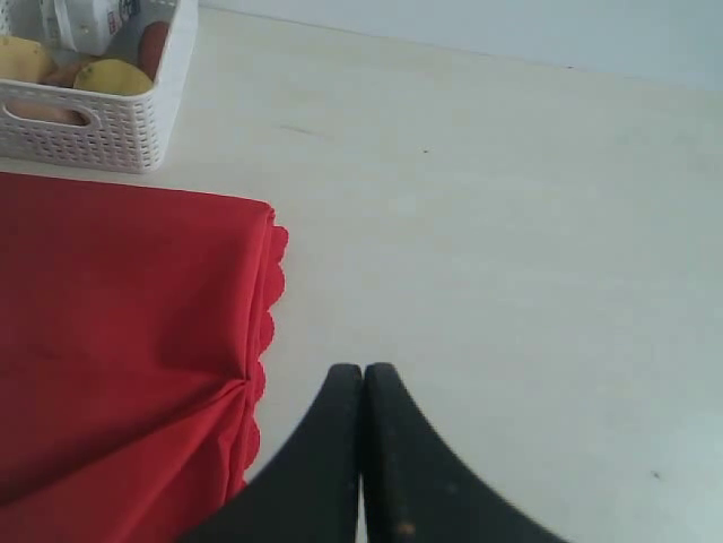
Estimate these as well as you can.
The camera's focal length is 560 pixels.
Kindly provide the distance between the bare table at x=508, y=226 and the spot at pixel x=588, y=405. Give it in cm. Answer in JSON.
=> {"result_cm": 15.8}
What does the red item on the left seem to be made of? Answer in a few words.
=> Fabric
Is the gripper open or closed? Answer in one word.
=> Closed
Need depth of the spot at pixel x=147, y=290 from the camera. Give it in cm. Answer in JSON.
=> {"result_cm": 37.9}
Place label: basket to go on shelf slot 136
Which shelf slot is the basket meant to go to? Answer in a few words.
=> Slot 136
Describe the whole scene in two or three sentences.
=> A pale table fills most of the view, with a folded red cloth with a scalloped edge on the left. Above the cloth, in the upper left corner, is a white basket holding a few yellow and brownish items and a white packet. Dark gripper fingers reach in from the bottom, and the right side of the table is empty.
